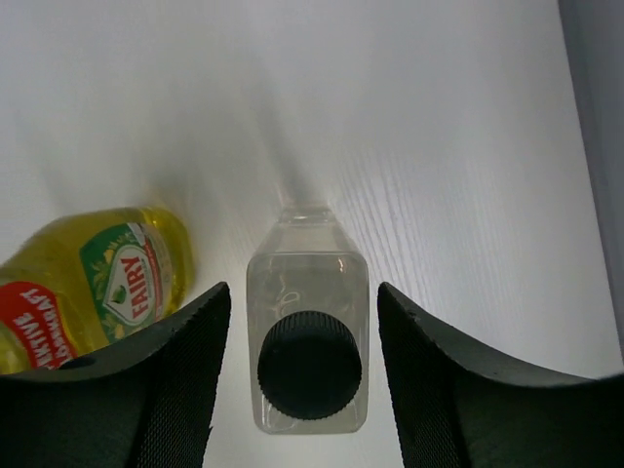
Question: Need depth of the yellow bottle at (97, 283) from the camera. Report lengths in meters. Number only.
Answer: 0.177

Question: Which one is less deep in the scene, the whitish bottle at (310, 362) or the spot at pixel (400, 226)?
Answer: whitish bottle at (310, 362)

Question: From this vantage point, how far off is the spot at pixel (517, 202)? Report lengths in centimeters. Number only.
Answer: 29.5

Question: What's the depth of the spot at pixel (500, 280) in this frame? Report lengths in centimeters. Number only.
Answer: 30.5

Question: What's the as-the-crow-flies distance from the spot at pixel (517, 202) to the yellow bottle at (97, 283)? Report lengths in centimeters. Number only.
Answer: 28.9

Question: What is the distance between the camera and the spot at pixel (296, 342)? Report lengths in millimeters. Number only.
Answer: 120

